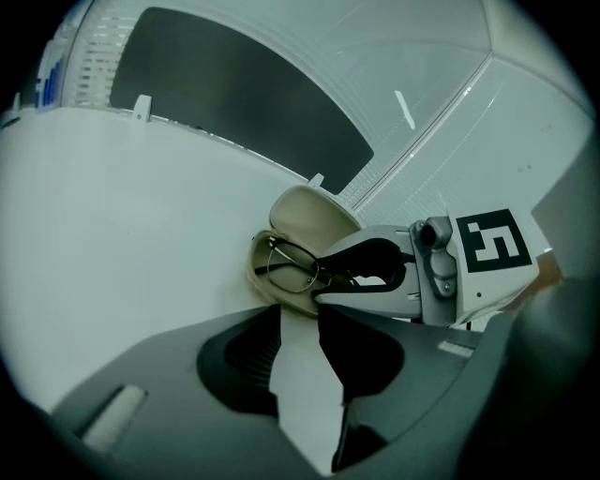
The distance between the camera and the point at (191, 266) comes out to 10.9 cm.
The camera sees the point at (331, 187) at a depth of 55.6 cm.
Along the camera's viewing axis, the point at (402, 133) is 48.0 cm out.
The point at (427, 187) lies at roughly 51.4 cm from the camera.
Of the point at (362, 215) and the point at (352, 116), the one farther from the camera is the point at (362, 215).
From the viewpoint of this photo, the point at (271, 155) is 37.8 cm away.
